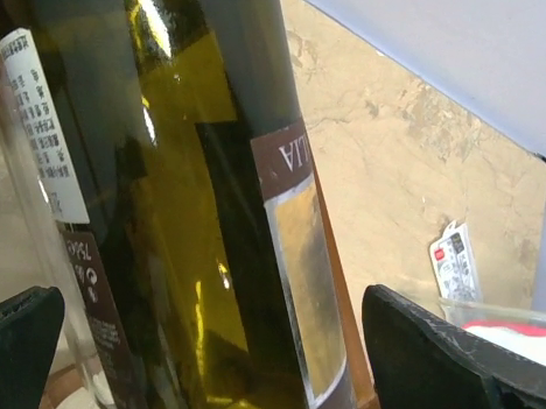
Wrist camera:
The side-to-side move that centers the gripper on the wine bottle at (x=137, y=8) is 1.3cm left.
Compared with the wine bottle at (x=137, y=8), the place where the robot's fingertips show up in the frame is lower.
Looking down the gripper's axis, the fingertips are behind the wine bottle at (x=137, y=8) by 1.9cm.
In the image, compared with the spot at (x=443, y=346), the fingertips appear higher.
